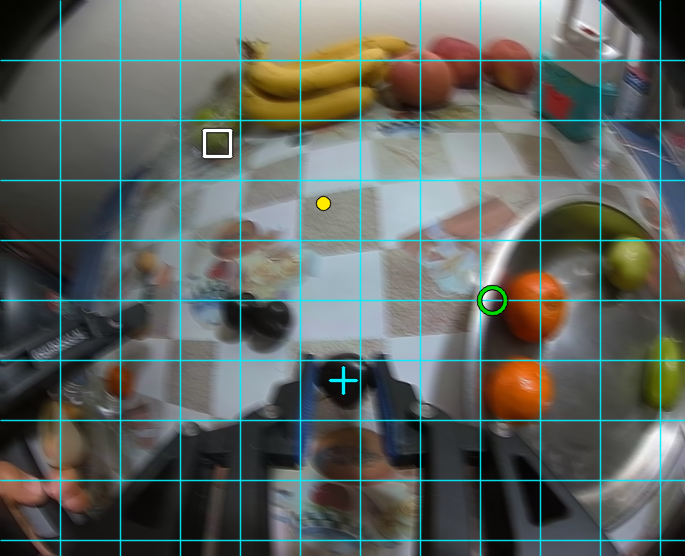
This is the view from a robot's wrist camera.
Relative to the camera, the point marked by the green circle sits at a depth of 120 mm.
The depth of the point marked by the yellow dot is 209 mm.
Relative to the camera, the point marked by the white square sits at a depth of 282 mm.
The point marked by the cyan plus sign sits 115 mm from the camera.
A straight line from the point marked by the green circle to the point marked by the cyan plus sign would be 85 mm long.
